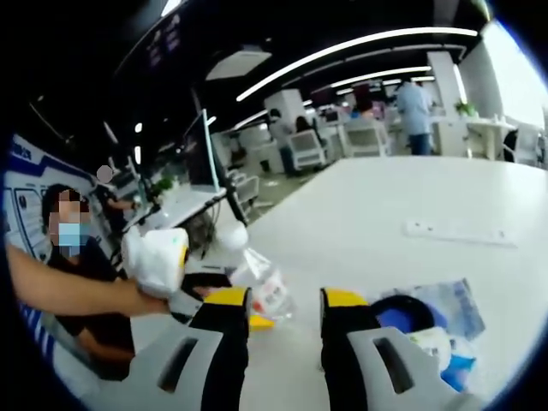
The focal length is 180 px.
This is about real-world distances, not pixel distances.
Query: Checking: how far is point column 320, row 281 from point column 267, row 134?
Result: 4.54 metres
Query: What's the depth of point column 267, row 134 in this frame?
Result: 4.35 metres
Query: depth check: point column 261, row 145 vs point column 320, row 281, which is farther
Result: point column 261, row 145
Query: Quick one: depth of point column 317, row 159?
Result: 2.56 metres
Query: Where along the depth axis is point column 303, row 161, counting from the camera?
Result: 2.68 metres
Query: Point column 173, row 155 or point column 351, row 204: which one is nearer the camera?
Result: point column 351, row 204
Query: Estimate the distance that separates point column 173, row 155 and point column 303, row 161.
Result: 3.53 metres
